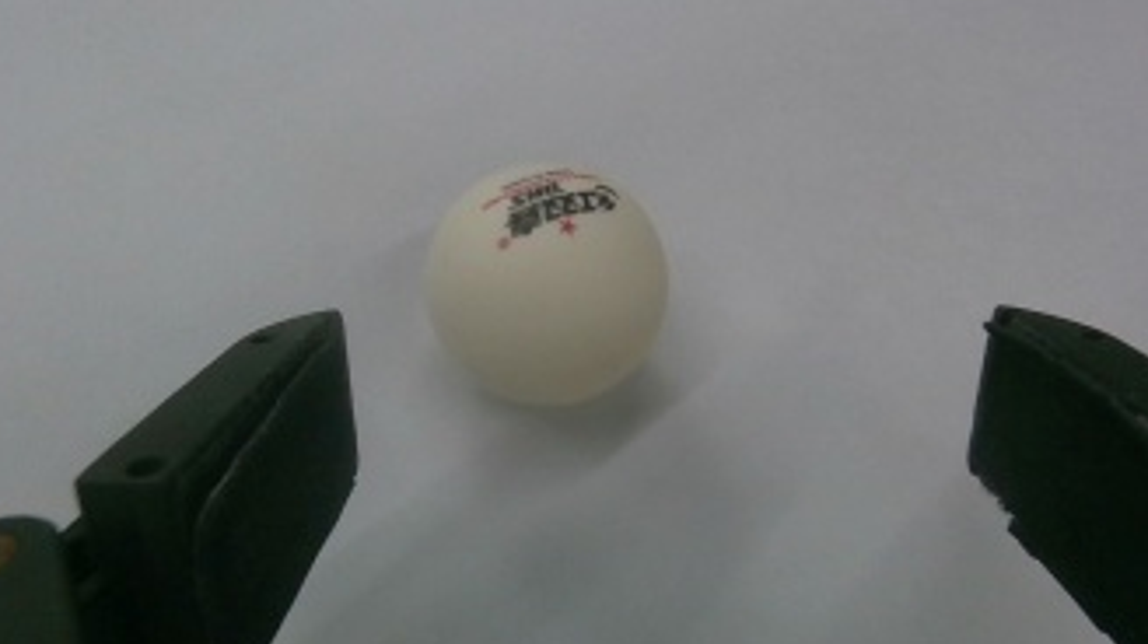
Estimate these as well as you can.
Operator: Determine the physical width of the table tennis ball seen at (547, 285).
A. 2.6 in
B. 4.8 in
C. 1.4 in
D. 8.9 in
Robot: C
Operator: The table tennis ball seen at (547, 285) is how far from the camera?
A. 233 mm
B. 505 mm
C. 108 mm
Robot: C
